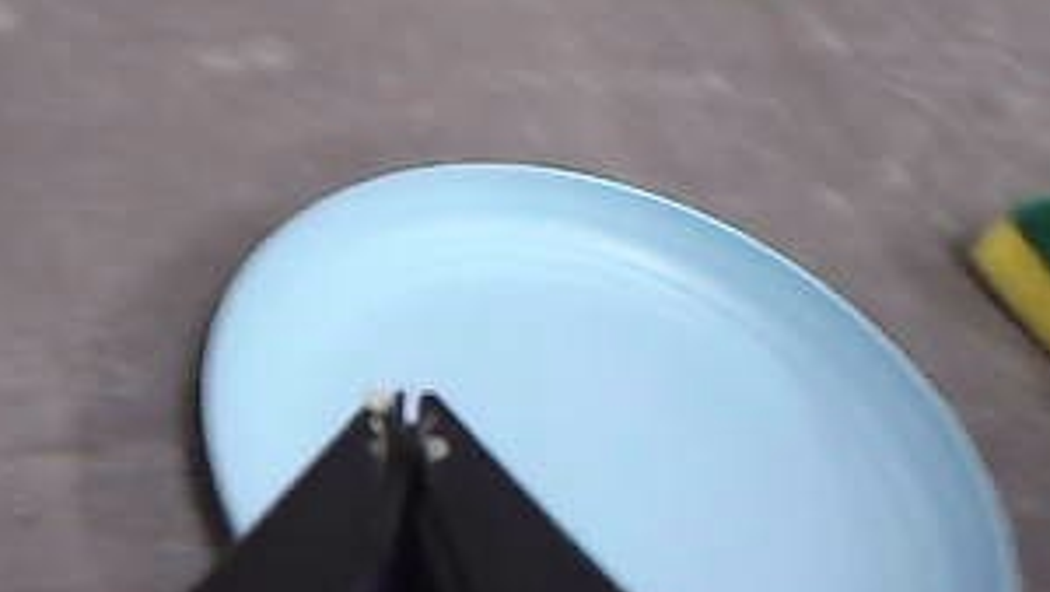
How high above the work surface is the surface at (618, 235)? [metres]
Its height is 0.016 meters.
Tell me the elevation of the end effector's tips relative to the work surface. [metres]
I'd estimate 0.201 meters.
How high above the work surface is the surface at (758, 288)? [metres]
Its height is 0.019 meters.
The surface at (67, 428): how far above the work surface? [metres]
Its height is 0.000 meters.
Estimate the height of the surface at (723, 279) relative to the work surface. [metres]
Its height is 0.017 meters.
